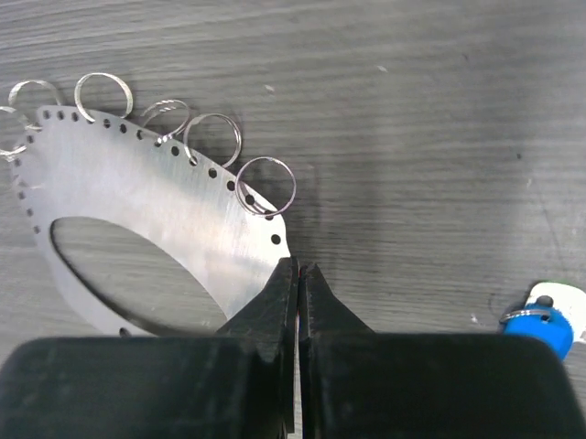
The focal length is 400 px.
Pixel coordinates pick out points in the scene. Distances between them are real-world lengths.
Measured point to point, the spot at pixel (124, 206) and the spot at pixel (5, 353) are 144 mm apart.
The spot at pixel (200, 223) and the spot at pixel (491, 305) differ in depth, and the closer of them is the spot at pixel (491, 305).
Of the spot at pixel (145, 84) and the spot at pixel (5, 353), the one in front from the camera's view is the spot at pixel (145, 84).
The depth of the spot at pixel (466, 243) is 147 mm.
The spot at pixel (194, 69) sits 167 mm from the camera.
In this image, the depth of the spot at pixel (124, 206) is roughly 191 mm.
